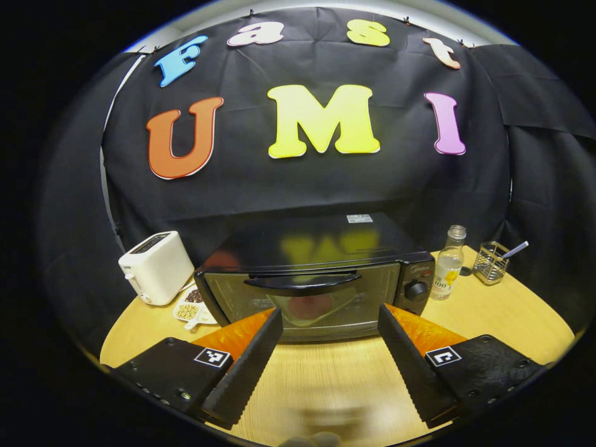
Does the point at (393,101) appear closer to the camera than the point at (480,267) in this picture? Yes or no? No
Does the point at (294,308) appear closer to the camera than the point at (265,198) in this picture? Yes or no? Yes
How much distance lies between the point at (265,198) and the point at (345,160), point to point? ~10.3 inches
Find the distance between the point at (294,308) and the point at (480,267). ~18.0 inches
